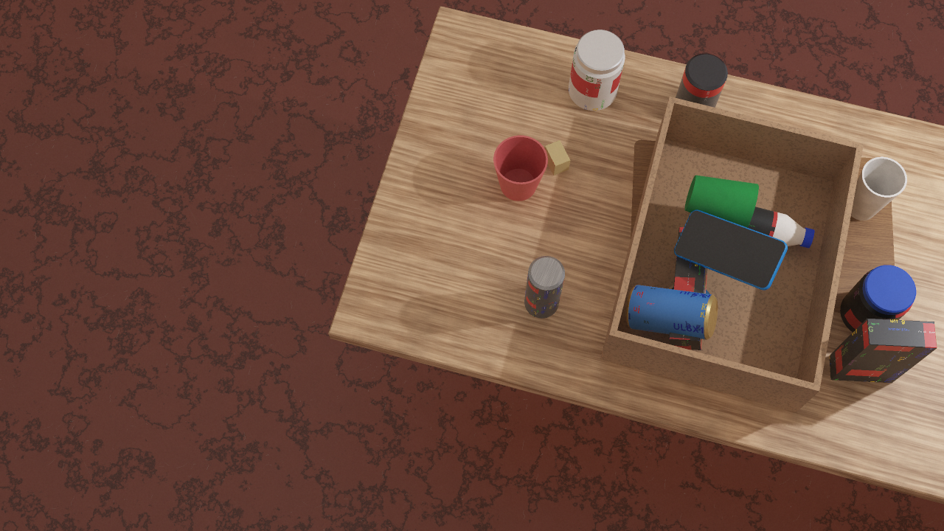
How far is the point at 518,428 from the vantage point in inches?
95.18

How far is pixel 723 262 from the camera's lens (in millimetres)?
1650

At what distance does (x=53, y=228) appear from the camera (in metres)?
2.585

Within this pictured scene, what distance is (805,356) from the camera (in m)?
1.686

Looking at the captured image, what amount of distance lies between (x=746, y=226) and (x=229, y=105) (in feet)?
4.761

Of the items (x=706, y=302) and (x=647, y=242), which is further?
(x=647, y=242)

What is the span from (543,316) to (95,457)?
1.166m

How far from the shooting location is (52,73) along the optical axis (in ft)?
8.964

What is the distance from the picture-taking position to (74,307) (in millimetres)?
2516

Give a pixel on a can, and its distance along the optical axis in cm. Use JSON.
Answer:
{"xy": [543, 286], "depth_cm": 162.4}

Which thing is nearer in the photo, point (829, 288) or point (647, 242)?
point (829, 288)

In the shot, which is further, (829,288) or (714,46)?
(714,46)

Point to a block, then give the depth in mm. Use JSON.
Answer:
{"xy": [557, 158], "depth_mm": 1807}

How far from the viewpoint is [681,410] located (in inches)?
66.73

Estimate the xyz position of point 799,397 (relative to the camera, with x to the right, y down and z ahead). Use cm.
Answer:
(46.8, 18.8, 162.8)

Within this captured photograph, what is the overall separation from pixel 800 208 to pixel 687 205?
230mm

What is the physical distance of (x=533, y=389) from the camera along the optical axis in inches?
67.46

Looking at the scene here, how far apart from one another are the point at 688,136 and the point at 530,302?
1.280ft

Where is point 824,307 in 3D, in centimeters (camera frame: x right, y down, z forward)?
(51.0, 6.0, 164.5)
